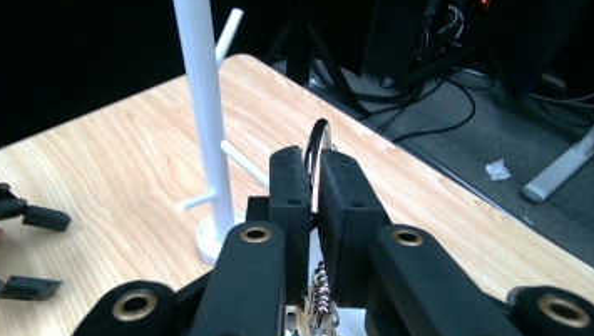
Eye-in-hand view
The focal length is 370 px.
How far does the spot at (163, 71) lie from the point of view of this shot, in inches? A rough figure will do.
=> 46 inches
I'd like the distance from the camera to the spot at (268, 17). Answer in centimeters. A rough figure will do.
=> 145 centimeters
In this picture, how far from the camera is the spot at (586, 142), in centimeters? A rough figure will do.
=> 136 centimeters
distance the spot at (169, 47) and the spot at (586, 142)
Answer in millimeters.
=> 1495 millimeters
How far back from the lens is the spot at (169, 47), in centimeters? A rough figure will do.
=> 113 centimeters
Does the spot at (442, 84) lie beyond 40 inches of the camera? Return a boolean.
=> true
